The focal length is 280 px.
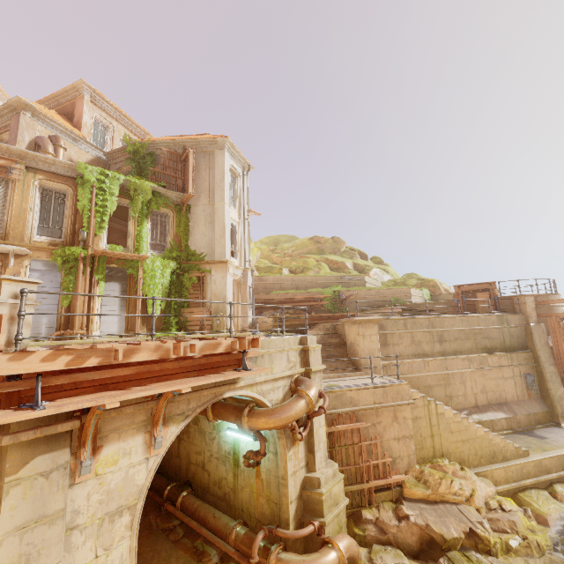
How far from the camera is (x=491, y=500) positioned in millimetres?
10172

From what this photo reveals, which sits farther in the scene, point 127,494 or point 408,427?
point 408,427

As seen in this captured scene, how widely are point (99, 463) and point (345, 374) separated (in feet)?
32.0

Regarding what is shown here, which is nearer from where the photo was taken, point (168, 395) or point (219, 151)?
point (168, 395)

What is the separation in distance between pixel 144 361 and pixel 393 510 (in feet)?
31.1

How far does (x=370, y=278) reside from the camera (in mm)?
25781

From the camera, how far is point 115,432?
4777mm

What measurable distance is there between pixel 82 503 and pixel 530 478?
49.7 feet

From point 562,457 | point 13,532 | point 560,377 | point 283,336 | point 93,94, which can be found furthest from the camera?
point 93,94

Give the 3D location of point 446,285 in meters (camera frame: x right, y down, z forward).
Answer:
(15.59, 0.38, 26.75)

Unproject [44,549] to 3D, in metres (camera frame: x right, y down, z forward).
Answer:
(-3.19, 3.59, 3.79)

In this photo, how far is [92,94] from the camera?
63.7 feet

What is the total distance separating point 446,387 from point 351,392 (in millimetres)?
7215

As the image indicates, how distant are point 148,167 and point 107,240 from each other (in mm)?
9282

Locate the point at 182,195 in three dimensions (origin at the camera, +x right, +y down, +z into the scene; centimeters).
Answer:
(-637, -557, 1811)

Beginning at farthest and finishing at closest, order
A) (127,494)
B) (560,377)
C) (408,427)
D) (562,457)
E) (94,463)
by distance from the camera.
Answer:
(560,377) → (562,457) → (408,427) → (127,494) → (94,463)

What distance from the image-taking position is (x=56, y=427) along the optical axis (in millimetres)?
3979

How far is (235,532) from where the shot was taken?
7.98 meters

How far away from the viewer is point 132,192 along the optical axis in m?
16.3

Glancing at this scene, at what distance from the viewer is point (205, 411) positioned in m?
8.22

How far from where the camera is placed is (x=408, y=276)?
30828mm

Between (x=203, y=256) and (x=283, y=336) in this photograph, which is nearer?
(x=283, y=336)

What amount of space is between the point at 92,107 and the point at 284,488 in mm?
25160
